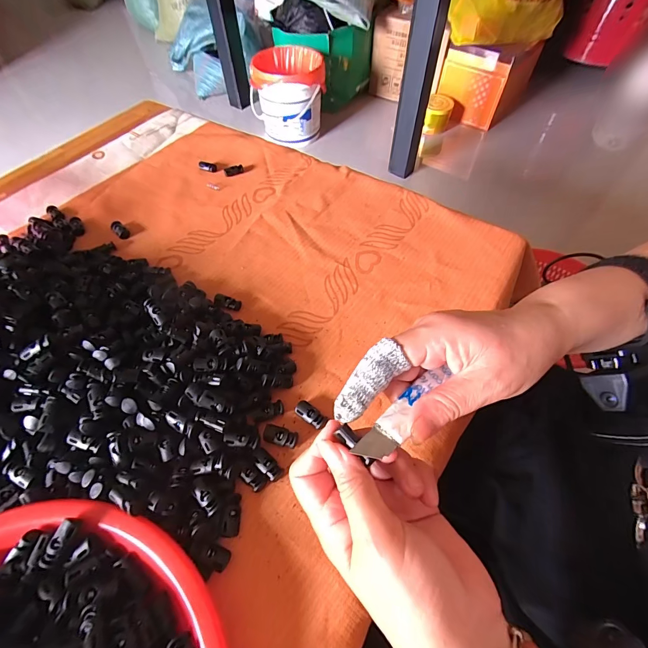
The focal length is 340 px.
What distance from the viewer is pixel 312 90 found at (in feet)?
4.09

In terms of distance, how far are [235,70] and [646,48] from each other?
1799 mm

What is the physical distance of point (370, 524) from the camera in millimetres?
167

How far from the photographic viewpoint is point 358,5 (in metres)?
1.31

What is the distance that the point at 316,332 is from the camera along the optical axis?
1.117ft

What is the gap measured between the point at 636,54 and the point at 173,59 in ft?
6.94

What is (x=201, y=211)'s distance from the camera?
44.7 cm

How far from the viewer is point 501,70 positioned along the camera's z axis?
1.31 m

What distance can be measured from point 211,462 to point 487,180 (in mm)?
1806

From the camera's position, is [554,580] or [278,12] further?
[278,12]

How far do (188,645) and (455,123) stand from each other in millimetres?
1801

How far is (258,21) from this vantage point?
1.57 meters

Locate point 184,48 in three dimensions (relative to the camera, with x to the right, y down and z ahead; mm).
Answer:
(-640, -1263, 1582)

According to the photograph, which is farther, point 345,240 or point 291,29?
point 291,29

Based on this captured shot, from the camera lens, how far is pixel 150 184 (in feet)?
1.59

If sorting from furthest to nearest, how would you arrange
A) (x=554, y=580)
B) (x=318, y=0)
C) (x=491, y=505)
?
(x=318, y=0)
(x=491, y=505)
(x=554, y=580)

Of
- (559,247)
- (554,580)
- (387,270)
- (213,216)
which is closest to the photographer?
(554,580)

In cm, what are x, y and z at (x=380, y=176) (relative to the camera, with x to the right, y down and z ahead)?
(32.1, -83.4, 194.4)

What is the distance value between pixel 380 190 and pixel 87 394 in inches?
15.73

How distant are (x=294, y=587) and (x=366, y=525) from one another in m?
0.10

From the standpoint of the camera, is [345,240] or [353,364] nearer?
[353,364]

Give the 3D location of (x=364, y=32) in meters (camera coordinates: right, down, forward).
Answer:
(0.163, -1.174, 1.390)

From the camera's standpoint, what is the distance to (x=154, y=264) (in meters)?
0.40
